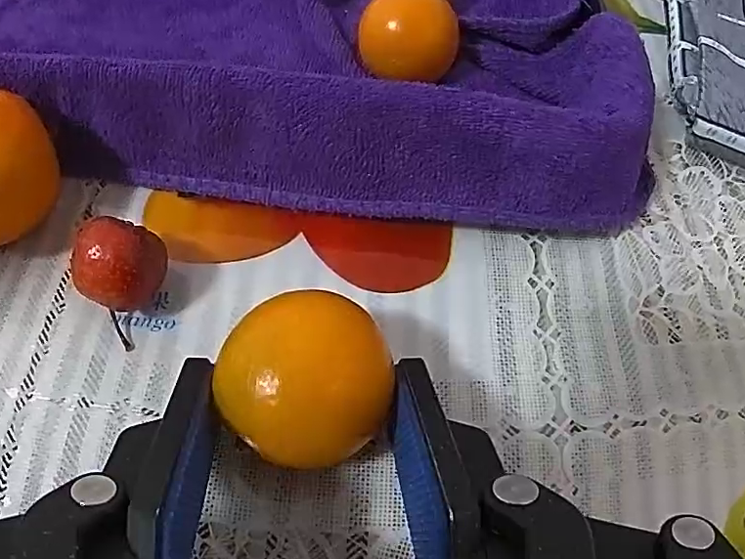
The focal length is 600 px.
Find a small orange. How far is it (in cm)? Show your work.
Location: (409, 32)
Opposite edges: (357, 33), (459, 33)
Span in the image = 459 - 357 = 102 px
Physical span ≈ 3.1 cm
Distance = focal length · physical span / span in the image = 600 · 3.1 / 102 = 18.2 cm
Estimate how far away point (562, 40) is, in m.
0.180
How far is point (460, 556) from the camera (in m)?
0.065
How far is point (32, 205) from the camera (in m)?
0.145
